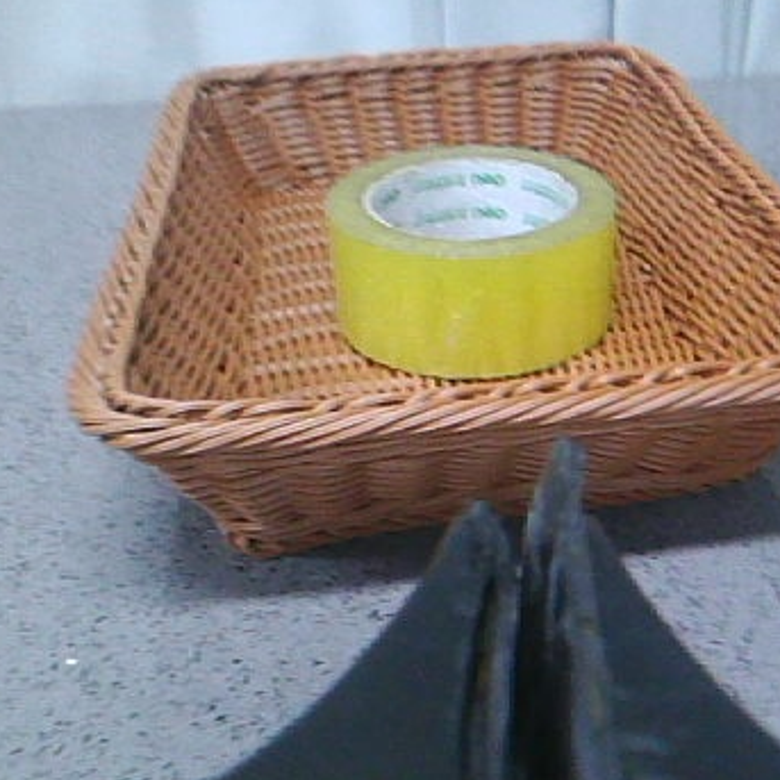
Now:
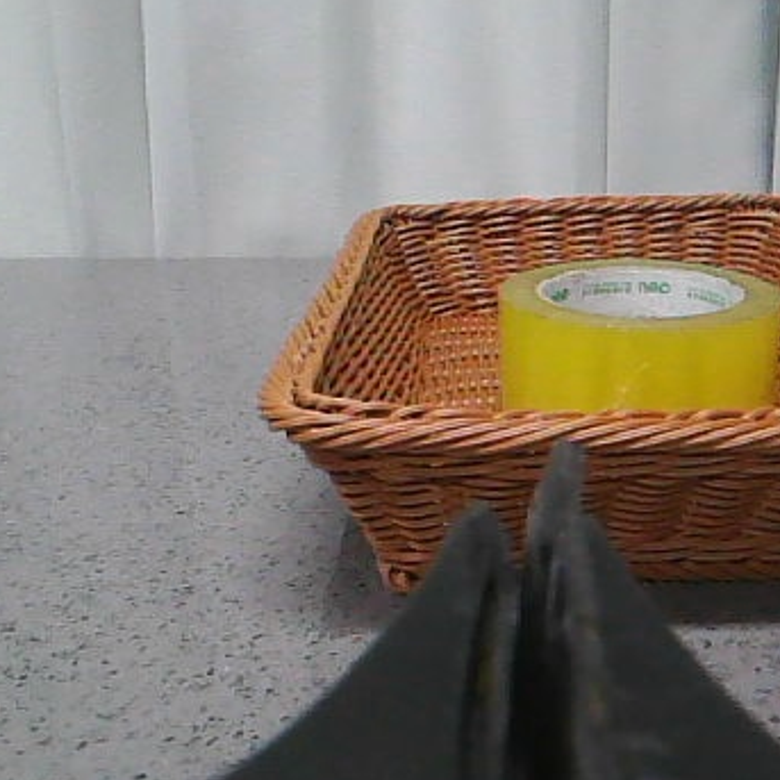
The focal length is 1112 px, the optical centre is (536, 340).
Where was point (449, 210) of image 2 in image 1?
[270, 72]
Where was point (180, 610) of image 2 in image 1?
[17, 593]
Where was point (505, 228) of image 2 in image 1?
[334, 90]
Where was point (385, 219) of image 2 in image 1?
[201, 87]
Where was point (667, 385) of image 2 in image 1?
[501, 309]
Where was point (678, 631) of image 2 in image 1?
hidden
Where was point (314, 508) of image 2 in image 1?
hidden
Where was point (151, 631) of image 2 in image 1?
out of view
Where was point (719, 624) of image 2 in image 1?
hidden
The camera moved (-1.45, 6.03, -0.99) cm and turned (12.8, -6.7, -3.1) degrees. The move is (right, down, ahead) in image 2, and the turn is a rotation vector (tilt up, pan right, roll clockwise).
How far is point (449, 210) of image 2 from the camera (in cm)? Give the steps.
Match in image 1: (270, 72)
Lens distortion: small
Without the rotation = (270, 72) rotated by (-12.8, 6.7, 3.1) degrees = (418, 319)
Shift in y = 319 - 210 = 109 px
Pixels from centre = 319 - 340 = -21 px
Depth = (focal length * move down - pixels from centre * move ahead) / shift = (1112 * 6.03 - (-21) * (-0.99)) / 109 = (6705.36 - 20.79) / 109 = 6684.57 / 109 = 61.3 cm
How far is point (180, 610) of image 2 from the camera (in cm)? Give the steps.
Match in image 1: (17, 593)
Lens distortion: small
Without the rotation = (17, 593) rotated by (-12.8, 6.7, 3.1) degrees = (116, 826)
Shift in y = 826 - 610 = 216 px
Pixels from centre = 826 - 340 = 486 px
Depth = (focal length * move down - pixels from centre * move ahead) / shift = (1112 * 6.03 - 486 * (-0.99)) / 216 = (6705.36 - (-481.14)) / 216 = 7186.5 / 216 = 33.3 cm
